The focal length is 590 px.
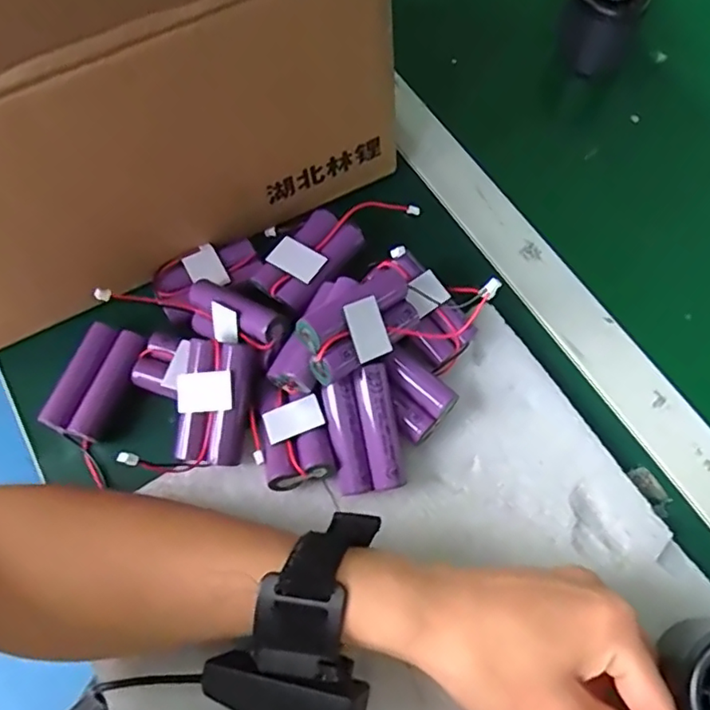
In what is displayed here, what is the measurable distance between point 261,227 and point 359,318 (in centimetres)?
13.1

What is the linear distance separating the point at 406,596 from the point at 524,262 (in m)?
0.24

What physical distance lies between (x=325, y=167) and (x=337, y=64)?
0.07 meters

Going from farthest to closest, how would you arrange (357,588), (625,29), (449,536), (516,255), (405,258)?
1. (625,29)
2. (516,255)
3. (405,258)
4. (449,536)
5. (357,588)

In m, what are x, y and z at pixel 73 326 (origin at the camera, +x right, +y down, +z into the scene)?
(-0.178, -0.018, 0.386)

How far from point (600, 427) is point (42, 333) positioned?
1.130 ft

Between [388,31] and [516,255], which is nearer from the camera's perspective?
[388,31]

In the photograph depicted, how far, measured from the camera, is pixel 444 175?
0.42 m

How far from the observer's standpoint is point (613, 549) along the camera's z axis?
30.2cm

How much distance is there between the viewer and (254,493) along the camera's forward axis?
0.32 metres

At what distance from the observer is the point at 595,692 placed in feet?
0.77

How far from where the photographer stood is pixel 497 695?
0.22 meters

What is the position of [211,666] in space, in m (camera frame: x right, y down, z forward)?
(-0.064, 0.138, 0.264)

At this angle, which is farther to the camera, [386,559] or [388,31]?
[388,31]

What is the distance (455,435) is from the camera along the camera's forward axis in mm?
330

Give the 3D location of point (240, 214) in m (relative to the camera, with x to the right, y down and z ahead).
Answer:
(-0.071, -0.087, 0.377)

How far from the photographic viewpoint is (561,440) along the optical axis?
12.84 inches

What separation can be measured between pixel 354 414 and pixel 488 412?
3.09 inches

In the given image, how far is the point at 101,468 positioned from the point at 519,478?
9.26 inches

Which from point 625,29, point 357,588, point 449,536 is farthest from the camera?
point 625,29

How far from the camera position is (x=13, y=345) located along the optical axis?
1.235 ft

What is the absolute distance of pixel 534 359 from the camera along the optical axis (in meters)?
0.35
